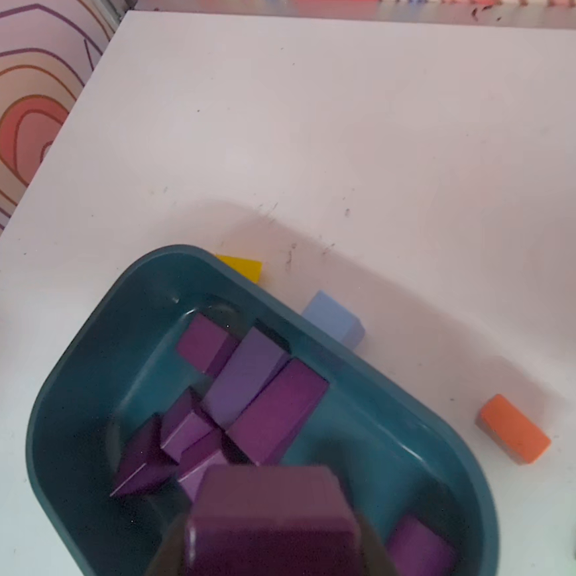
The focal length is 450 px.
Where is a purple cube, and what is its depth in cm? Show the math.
Pixel: (270, 423)
Edge pixels: (246, 455), (312, 370)
Size in the image = √((312 - 246)² + (455 - 370)²) = 108 px
Physical size ≈ 6.2 cm
Depth = focal length × physical size / size in the image = 450 × 6.2 / 108 = 25.8 cm
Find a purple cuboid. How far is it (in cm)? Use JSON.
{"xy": [274, 536], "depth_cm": 7.2}
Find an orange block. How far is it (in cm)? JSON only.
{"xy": [504, 420], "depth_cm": 21.9}
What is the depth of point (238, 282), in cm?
25.6
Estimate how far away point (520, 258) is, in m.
0.272
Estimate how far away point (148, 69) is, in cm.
45.9
